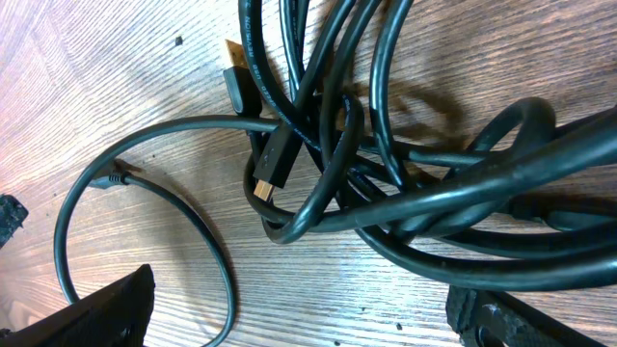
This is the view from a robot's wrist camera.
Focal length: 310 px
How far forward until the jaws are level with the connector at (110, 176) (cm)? 12.2 centimeters
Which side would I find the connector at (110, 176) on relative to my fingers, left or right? left
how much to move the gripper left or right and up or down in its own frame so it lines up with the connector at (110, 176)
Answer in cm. left by 13.6 centimeters, down by 2.1 centimeters
